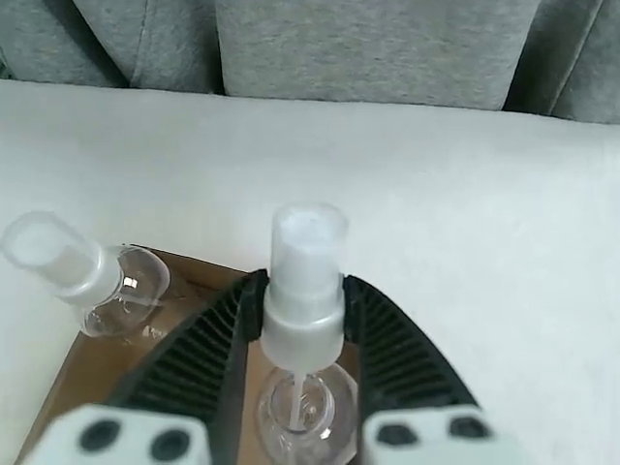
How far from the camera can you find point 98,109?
0.33 m

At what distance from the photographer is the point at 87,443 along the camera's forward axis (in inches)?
2.82

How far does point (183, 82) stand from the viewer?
34.1 centimetres

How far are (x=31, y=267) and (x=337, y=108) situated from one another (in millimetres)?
232

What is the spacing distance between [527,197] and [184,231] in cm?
22.2

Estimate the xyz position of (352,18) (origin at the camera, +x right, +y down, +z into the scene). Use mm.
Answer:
(19, -124, 254)

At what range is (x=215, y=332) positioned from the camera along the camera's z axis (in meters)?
0.10

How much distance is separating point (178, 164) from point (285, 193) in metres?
0.08

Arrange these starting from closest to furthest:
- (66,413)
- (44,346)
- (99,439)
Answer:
1. (99,439)
2. (66,413)
3. (44,346)

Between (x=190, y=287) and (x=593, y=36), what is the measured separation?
279 millimetres

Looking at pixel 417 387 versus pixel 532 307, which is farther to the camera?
pixel 532 307

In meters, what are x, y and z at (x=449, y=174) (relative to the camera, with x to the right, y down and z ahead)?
(0.086, -0.038, 0.287)

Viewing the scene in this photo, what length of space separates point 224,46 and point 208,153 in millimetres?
72

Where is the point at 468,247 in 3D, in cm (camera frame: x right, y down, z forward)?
(9.1, 0.9, 26.7)

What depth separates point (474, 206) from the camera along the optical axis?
0.28m

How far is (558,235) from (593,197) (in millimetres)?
37

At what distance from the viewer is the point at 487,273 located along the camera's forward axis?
0.26m

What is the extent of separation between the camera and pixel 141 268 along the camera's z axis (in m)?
0.19

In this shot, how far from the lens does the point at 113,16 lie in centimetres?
29.5

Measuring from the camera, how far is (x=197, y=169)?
1.001 ft

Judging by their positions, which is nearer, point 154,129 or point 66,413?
point 66,413

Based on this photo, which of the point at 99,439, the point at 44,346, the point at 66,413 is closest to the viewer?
the point at 99,439
